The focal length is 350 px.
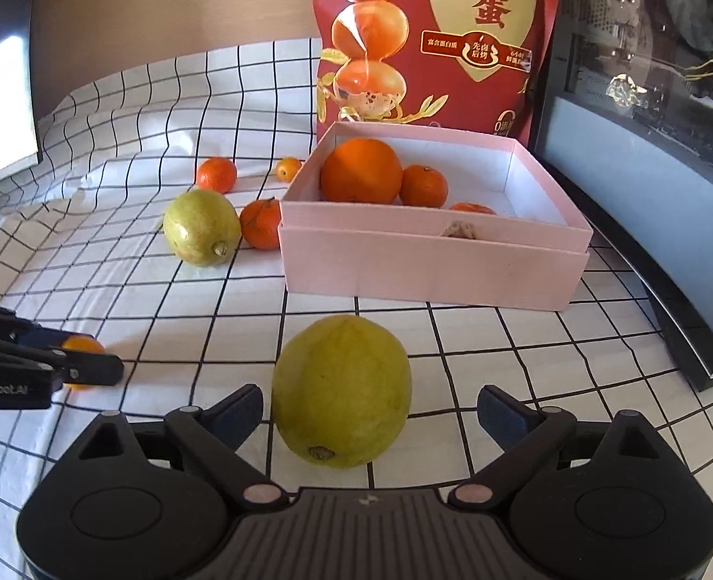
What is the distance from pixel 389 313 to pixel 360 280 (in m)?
0.029

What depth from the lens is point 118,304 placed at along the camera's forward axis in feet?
0.782

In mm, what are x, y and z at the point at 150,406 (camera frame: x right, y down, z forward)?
(-118, 65, 173)

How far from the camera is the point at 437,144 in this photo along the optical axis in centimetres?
35.3

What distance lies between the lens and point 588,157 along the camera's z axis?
298 mm

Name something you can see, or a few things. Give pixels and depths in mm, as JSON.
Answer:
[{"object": "pink box", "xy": [432, 273], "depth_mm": 224}, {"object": "tangerine", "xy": [262, 223], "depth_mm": 268}, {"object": "mandarin", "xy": [425, 186], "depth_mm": 311}, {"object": "cloth", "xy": [124, 292], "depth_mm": 249}, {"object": "dark monitor", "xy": [653, 196], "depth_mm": 211}, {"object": "red bag", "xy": [437, 51], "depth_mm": 304}]

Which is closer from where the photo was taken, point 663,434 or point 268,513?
point 268,513

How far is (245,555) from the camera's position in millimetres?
40

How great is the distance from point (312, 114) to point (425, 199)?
238 millimetres

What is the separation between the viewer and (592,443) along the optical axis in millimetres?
69

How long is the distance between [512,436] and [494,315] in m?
0.152

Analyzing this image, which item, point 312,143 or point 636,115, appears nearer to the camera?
point 636,115

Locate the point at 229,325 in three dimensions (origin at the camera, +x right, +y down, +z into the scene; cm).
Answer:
(-8.3, 2.3, 22.3)

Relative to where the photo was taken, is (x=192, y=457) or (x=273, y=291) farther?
(x=273, y=291)

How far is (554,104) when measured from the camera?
0.344 meters

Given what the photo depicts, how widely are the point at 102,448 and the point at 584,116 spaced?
0.440m

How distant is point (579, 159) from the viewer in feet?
1.029

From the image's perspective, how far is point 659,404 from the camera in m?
0.164
